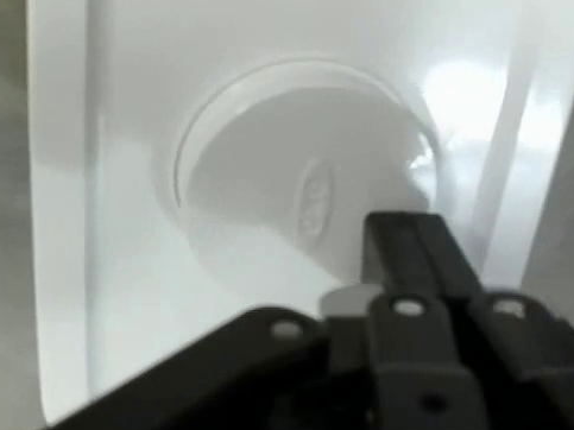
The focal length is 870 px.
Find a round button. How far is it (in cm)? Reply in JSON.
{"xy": [306, 153], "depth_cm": 17.9}
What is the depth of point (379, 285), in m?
0.146
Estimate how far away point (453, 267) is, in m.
0.141
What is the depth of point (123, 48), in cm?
17.2
